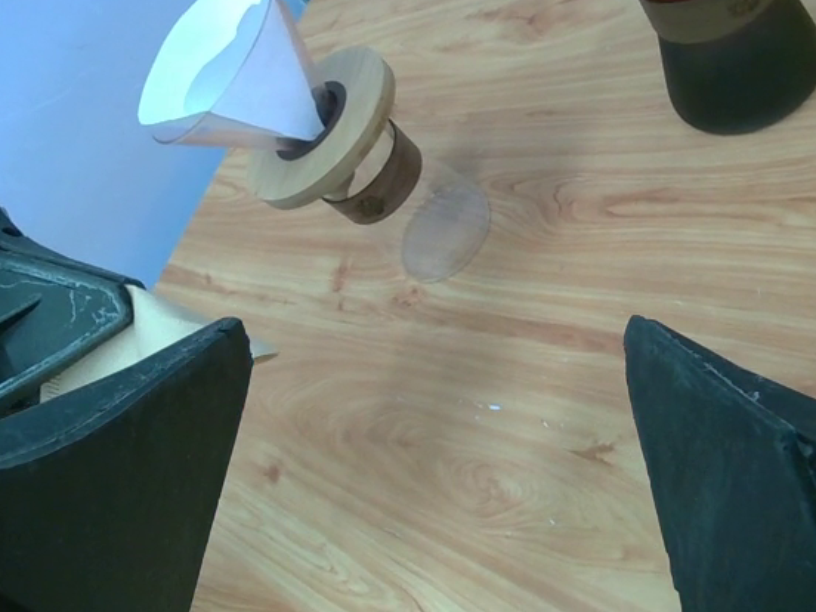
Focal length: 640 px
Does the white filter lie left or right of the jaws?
Left
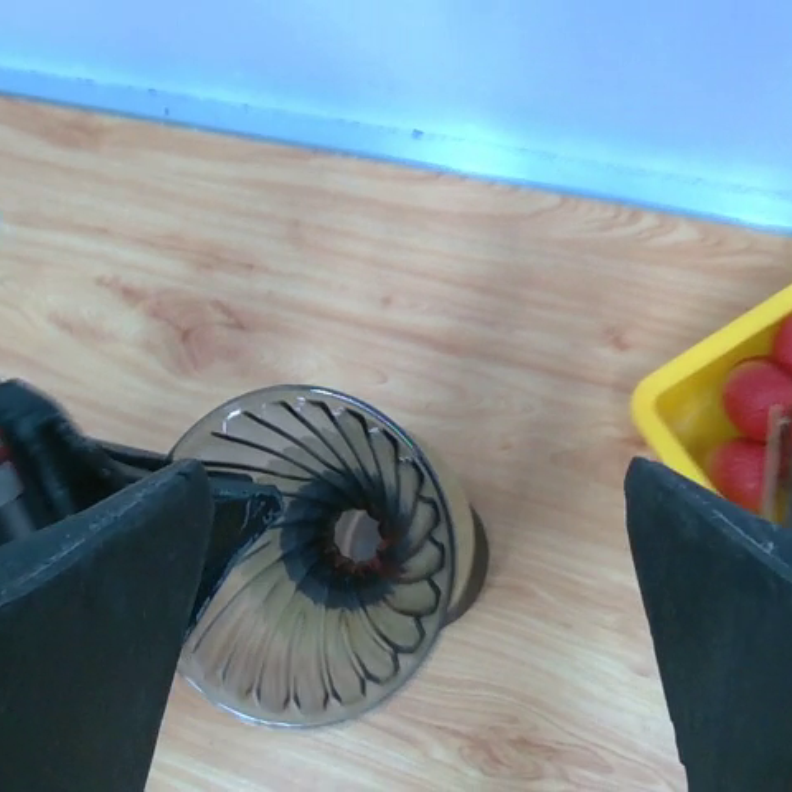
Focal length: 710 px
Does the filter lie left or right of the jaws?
Left
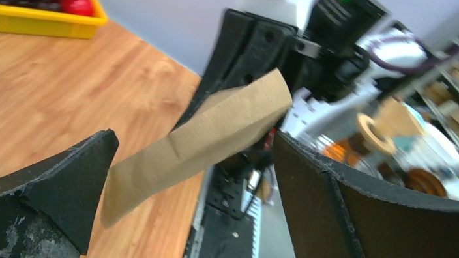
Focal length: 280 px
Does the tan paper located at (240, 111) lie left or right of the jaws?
Right
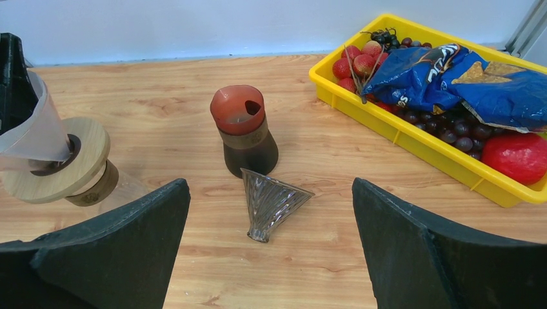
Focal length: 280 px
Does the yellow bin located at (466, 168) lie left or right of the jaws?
Right
